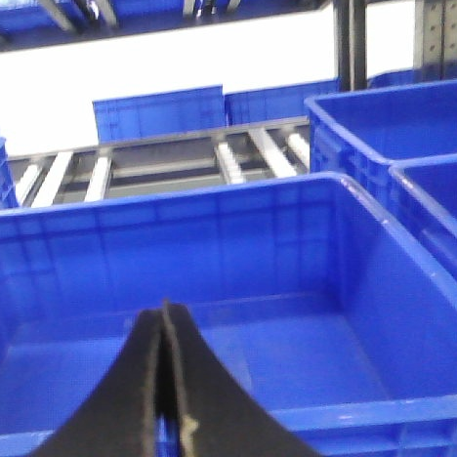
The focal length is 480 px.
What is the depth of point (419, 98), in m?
0.797
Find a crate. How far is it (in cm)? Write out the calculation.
Position in the image: (135, 117)
Endpoints: (97, 122), (224, 106)
Span in pixels = sqrt((224 - 97)^2 + (122 - 106)^2) = 128 px
Real span: about 39.2 cm
Depth = focal length * real span / span in pixels = 480 * 39.2 / 128 = 147.0 cm
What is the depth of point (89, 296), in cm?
58.8
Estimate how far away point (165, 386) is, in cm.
9.4
